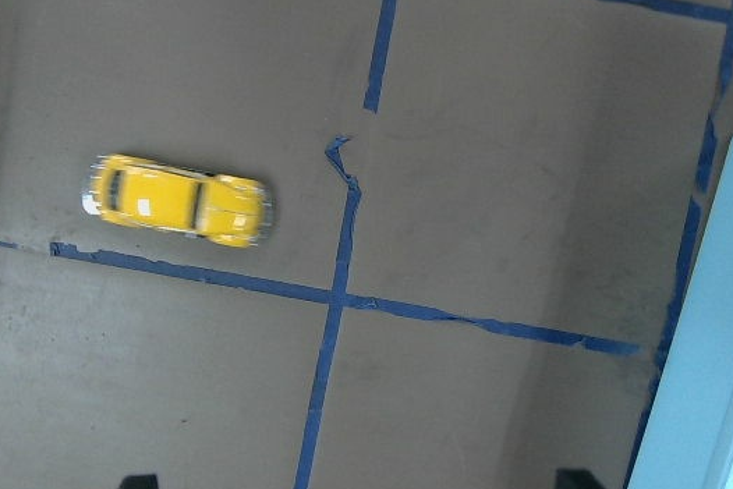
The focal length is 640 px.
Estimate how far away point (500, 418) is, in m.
0.472
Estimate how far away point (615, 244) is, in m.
0.458
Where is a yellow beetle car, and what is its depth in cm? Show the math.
Location: (133, 191)
Endpoints: (87, 183), (271, 218)
Span in the image = √((271 − 87)² + (218 − 183)²) = 187 px
True span ≈ 13.4 cm
Distance from the camera = focal length × true span / span in the image = 640 × 13.4 / 187 = 45.9 cm
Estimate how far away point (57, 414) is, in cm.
47.9
